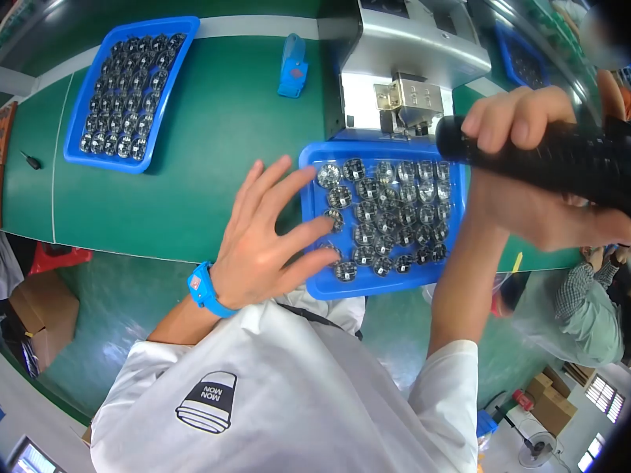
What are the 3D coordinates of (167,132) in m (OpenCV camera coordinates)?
(-0.169, -0.121, 0.222)

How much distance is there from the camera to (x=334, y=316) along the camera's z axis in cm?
43.8

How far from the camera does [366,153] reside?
254mm

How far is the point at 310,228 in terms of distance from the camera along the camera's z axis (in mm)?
207

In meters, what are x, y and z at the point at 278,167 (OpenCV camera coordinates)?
(-0.033, -0.061, 0.208)

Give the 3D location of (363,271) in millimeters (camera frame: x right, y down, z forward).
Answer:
(57, 41, 283)

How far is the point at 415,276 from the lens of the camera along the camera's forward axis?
295 millimetres

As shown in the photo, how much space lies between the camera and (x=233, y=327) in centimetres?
28.1

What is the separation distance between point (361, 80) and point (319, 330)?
335 mm

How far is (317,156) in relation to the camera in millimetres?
243

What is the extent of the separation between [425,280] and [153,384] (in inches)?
13.67

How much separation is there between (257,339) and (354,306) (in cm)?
25.7

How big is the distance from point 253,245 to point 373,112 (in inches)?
6.03

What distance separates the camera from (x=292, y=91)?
0.233 m

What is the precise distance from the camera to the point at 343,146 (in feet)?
0.796

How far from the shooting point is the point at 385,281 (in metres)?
0.289
